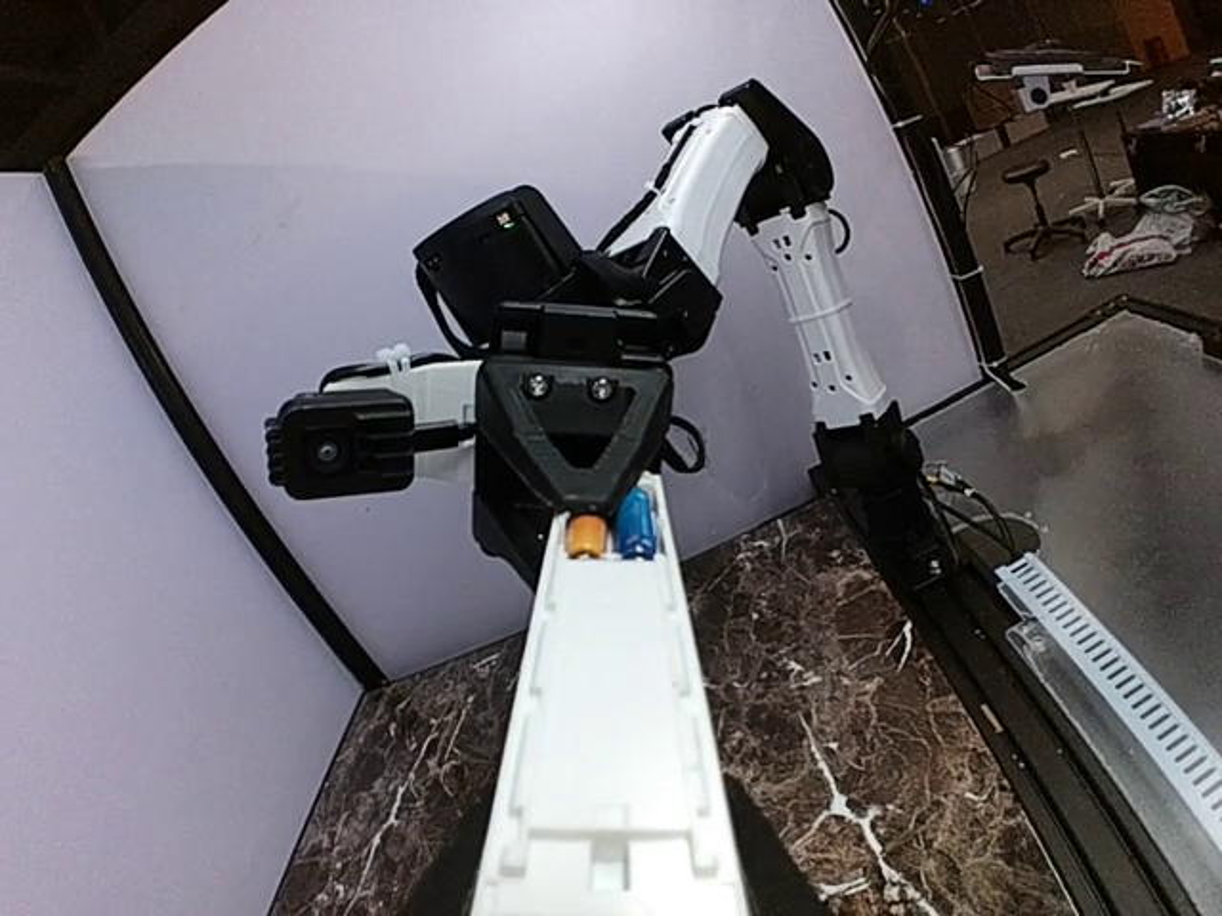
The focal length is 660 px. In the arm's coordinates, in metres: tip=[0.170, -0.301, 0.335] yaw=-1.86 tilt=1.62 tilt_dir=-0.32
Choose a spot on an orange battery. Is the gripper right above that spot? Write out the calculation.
Orange battery: pixel (587, 529)
Going straight down, the gripper lands at: (610, 807)
Offset right in the image ≈ 0.002 m
Offset up in the image ≈ 0.070 m
Image right, in the arm's axes = (cos(yaw), sin(yaw)) = (cos(-1.86), sin(-1.86)) = (-0.285, -0.958)
Image up, in the arm's axes = (-sin(yaw), cos(yaw)) = (0.958, -0.285)
Move = offset right × image right + offset up × image up = 0.002 × (-0.285, -0.958) + 0.070 × (0.958, -0.285) = (0.066, -0.022) m
Target = tip + move = (0.170, -0.301) + (0.066, -0.022) = (0.236, -0.323) m
Length of the move = √(0.066² + (-0.022)²) = 0.070 m
Lined up (within 0.02 m)? 0.070 ≥ 0.02, so no
